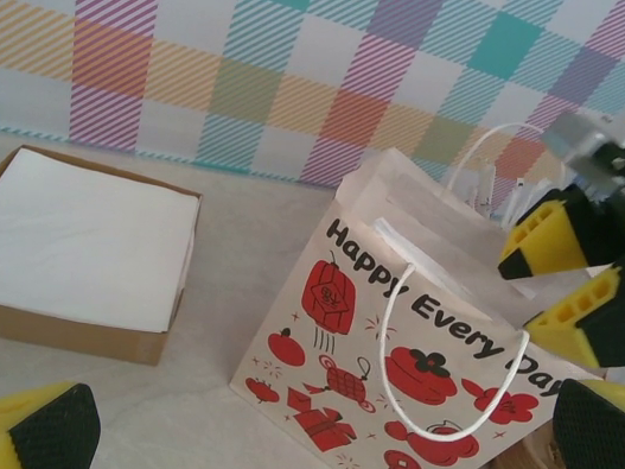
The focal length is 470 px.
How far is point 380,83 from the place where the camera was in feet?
2.27

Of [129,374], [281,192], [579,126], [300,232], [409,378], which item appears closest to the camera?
[579,126]

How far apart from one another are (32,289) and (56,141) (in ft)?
1.04

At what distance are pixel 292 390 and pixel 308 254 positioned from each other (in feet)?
0.51

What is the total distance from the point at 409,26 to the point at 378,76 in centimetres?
8.1

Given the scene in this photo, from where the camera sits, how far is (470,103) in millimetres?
749

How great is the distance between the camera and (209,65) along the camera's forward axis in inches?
24.46

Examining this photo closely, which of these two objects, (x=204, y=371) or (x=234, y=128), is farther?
(x=234, y=128)

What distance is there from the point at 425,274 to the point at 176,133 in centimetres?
51.0

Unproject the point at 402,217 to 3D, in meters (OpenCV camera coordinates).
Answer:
(0.076, -0.014, 0.389)

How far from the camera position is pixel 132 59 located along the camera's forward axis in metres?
0.60

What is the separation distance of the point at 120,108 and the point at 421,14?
432 mm

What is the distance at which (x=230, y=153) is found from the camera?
72.9cm

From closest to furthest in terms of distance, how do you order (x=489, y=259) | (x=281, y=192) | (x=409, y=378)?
(x=409, y=378)
(x=489, y=259)
(x=281, y=192)

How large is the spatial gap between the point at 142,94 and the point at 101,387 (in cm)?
38.9

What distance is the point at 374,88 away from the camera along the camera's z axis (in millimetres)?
694

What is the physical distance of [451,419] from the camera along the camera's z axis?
1.119ft

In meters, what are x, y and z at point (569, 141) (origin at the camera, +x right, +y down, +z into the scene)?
(0.137, -0.049, 0.242)

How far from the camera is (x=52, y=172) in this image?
51.2 cm

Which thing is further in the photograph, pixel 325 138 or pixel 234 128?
pixel 325 138

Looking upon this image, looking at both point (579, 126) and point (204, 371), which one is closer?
point (579, 126)

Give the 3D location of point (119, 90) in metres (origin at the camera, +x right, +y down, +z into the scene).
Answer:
(-0.258, -0.192, 0.621)

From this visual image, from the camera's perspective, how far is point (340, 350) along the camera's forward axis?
36.5cm
